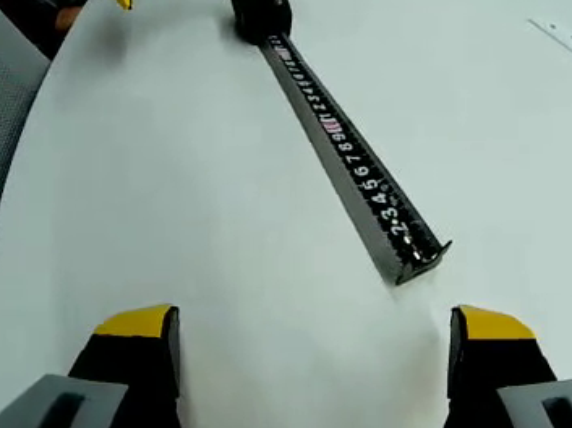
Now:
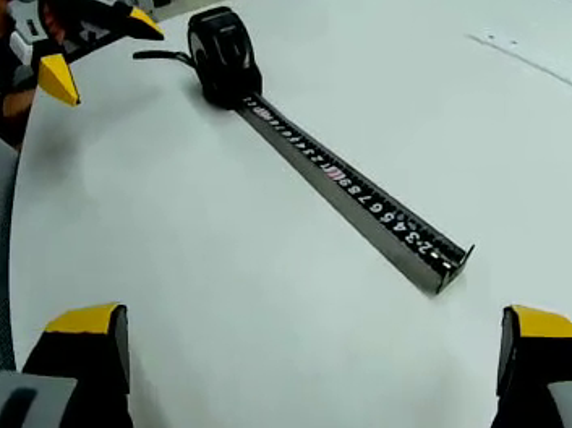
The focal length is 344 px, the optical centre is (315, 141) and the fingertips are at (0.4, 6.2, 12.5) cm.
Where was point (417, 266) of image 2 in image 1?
[383, 248]
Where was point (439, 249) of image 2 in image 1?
[413, 236]
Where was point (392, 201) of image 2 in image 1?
[381, 168]
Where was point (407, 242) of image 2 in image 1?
[381, 217]
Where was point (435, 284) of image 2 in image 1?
[396, 273]
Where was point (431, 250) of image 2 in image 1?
[405, 233]
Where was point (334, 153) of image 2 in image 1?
[338, 105]
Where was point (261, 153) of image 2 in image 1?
[271, 92]
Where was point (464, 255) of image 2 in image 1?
[438, 249]
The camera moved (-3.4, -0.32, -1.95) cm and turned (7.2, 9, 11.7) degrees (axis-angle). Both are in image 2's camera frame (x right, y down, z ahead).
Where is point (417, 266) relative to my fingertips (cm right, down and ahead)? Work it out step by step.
Match in image 1: (383, 248)
Lens distortion: noticeable, but triangulation still works here
With the camera's turn undone = (383, 248) rotated by (-7.2, -9, -11.7) degrees = (355, 283)
Disparity in x = 355 - 417 = -62 px
Pixels from centre = 355 - 315 = 40 px
Depth = (focal length · move right - pixels from centre · move ahead) / disparity = (344 · (-3.4) - 40 · (-1.95)) / (-62) = (-1169.6 - (-78)) / (-62) = -1091.6 / (-62) = 17.6 cm
Right of the camera ≈ 5.7 cm
Down from the camera ≈ 7.0 cm
From the fingertips = (right, down, depth) - fingertips = (5.7, 7.0, 17.6) - (0.4, 6.2, 12.5) = (5.3, 0.8, 5.1) cm
Between the fingers? no
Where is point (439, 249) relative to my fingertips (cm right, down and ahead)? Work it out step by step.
Match in image 1: (413, 236)
Lens distortion: too large to triangulate
Depth ≈ 16.8 cm
Right of the camera ≈ 6.6 cm
Down from the camera ≈ 5.8 cm
From the fingertips = (right, down, depth) - fingertips = (6.6, 5.8, 16.8) - (0.4, 6.2, 12.5) = (6.2, -0.4, 4.3) cm
Between the fingers? no
